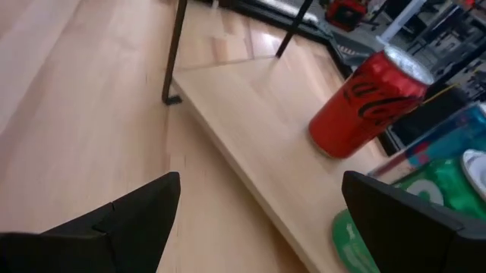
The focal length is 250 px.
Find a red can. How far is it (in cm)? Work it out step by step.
Pixel: (364, 102)
Edge pixels: (349, 77), (386, 127)
Size in pixels = √((386 - 349)² + (127 - 77)²) = 62 px
Actual size ≈ 6.5 cm
Depth = focal length · actual size / size in pixels = 250 · 6.5 / 62 = 26.2 cm
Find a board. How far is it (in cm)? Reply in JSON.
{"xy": [265, 130], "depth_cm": 28.2}
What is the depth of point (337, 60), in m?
0.586
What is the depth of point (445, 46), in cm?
305.0
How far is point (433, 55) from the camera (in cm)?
315.6
